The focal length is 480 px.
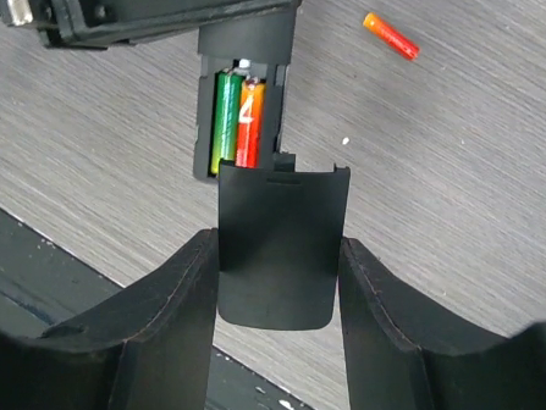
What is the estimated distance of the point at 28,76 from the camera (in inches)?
14.36

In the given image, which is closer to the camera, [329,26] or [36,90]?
[329,26]

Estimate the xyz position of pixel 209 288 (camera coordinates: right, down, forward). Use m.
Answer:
(-0.015, 0.020, 0.118)

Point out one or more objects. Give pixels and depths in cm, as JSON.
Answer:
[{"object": "small black lid", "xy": [283, 200], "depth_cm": 13.6}, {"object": "orange battery", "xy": [391, 35], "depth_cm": 31.3}, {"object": "table", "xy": [481, 200], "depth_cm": 33.3}]

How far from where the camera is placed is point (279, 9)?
0.583ft

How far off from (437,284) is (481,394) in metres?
0.320

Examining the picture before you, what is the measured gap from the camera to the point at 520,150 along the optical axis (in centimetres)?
32.3

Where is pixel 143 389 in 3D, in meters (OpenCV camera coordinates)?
(-0.017, 0.024, 0.064)

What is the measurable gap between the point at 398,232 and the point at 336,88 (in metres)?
0.113

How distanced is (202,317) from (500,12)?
11.99 inches

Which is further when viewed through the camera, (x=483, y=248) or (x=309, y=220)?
(x=483, y=248)

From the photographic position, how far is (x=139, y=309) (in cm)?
8.7

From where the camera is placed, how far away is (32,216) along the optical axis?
1.261 ft

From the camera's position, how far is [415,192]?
338 mm

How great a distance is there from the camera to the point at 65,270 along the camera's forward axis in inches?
15.24

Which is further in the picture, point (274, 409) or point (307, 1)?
point (274, 409)

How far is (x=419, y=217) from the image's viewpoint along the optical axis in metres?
0.341

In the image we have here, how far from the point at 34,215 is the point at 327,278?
312 mm
